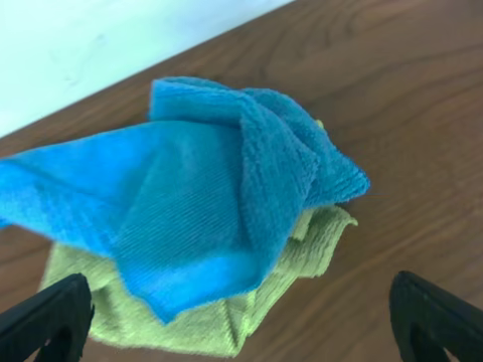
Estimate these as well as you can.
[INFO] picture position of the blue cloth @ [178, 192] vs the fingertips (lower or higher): higher
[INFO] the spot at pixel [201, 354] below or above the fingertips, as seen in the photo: below
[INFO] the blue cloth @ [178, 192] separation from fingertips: 0.094 metres
